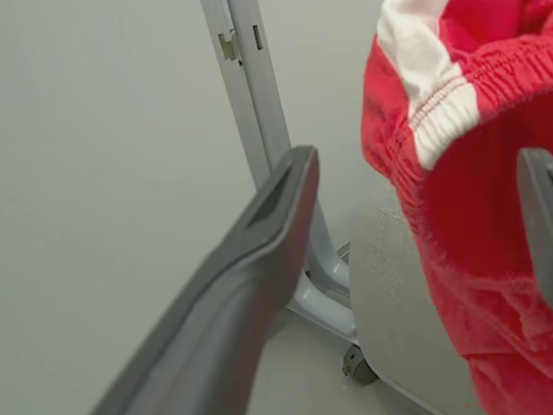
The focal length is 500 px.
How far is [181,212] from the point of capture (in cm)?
70.4

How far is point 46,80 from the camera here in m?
0.564

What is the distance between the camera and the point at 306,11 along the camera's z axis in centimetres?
73.0

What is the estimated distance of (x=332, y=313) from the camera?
792 millimetres

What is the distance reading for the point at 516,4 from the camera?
146mm

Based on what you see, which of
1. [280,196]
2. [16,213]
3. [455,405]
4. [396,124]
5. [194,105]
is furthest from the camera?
[194,105]

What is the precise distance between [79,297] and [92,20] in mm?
312

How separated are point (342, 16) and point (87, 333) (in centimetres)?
55.8

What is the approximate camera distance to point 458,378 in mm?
481

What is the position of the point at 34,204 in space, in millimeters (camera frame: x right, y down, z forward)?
(-246, -6, 595)

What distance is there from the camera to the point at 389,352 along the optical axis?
0.567 m

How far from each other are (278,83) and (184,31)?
0.158m

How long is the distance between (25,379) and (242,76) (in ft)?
1.405

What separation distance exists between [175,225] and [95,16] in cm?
27.2

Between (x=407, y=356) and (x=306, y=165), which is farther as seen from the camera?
(x=407, y=356)

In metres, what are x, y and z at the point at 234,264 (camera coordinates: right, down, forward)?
(-0.006, 0.008, 0.079)

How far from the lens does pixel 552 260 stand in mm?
77

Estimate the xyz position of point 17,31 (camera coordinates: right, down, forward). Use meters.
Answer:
(-0.249, -0.174, 0.535)

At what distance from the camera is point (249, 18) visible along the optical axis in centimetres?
68.1

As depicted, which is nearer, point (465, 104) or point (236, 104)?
point (465, 104)

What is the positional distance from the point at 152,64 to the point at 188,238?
9.11 inches

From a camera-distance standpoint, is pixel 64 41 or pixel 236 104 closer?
pixel 64 41

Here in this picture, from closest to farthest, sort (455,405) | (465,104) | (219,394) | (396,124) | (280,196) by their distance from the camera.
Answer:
1. (219,394)
2. (280,196)
3. (465,104)
4. (396,124)
5. (455,405)
